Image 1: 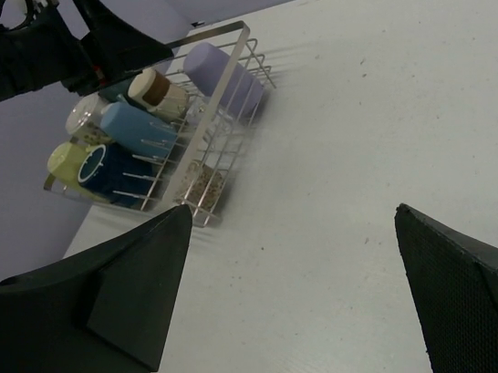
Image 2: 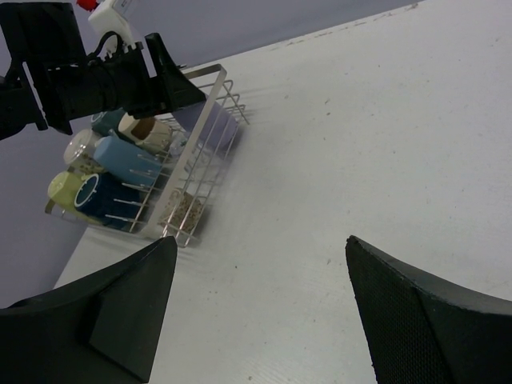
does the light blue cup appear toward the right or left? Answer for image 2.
left

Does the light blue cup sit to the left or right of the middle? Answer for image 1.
left

